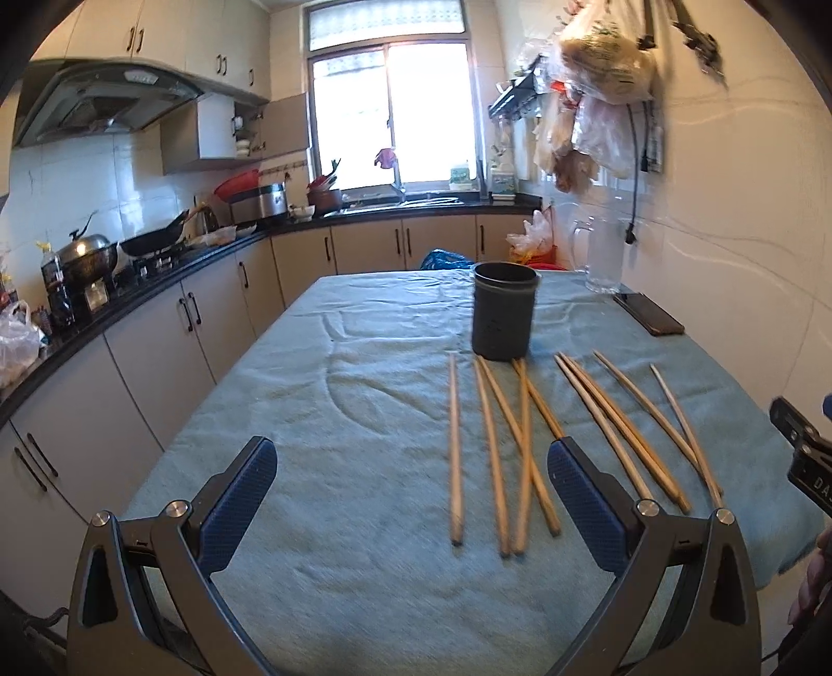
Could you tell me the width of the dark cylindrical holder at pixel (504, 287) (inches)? 2.7 inches
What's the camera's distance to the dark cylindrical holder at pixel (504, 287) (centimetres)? 32.7 centimetres
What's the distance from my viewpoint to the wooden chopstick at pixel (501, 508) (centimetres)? 19.5 centimetres
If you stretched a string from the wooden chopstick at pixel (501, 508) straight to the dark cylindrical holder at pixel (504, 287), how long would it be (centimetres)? 22.2 centimetres
